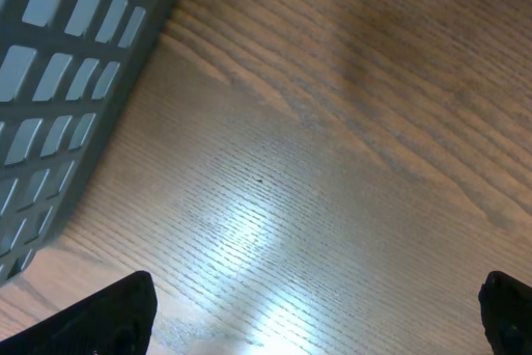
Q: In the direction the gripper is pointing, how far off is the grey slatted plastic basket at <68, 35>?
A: approx. 9.5 cm
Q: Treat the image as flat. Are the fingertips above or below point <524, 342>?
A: above
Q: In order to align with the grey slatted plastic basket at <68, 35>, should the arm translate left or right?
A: left
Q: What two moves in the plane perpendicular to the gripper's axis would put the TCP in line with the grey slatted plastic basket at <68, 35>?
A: left by 11.3 cm; up by 6.1 cm
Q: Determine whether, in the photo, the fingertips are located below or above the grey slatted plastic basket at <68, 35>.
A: below
